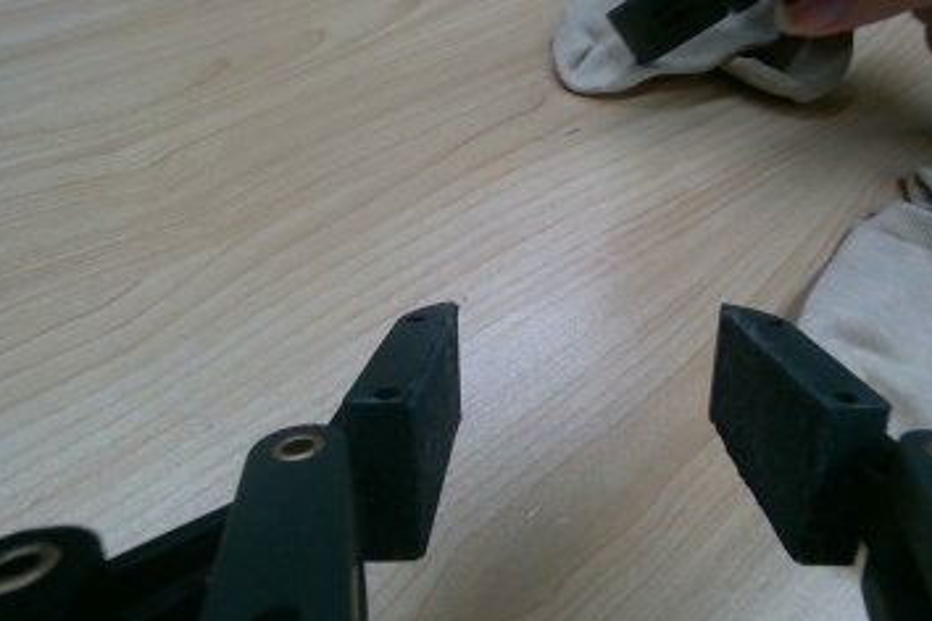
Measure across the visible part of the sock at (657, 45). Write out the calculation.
Actual span ≈ 12.2 cm
Opposite edges: (553, 42), (848, 53)
Apparent span = √((848 − 553)² + (53 − 42)²) = 295 px
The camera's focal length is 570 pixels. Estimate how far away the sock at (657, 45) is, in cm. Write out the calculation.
Distance from the camera = focal length × actual span / apparent span = 570 × 12.2 / 295 = 23.6 cm
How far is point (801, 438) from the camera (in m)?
0.075
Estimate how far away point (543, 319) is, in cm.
17.3
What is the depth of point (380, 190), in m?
0.198
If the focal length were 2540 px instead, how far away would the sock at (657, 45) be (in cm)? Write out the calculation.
Distance from the camera = focal length × actual span / apparent span = 2540 × 12.2 / 295 = 105.0 cm
